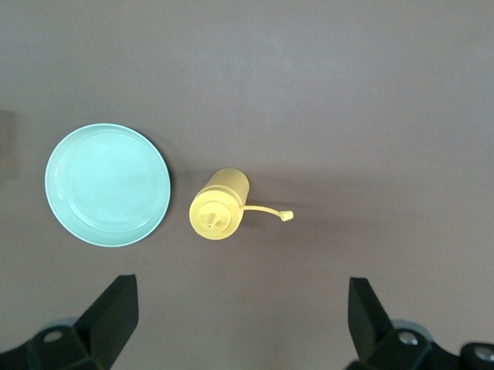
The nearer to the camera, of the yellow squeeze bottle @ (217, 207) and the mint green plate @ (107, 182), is the yellow squeeze bottle.
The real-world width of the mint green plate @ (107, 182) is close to 20 cm.
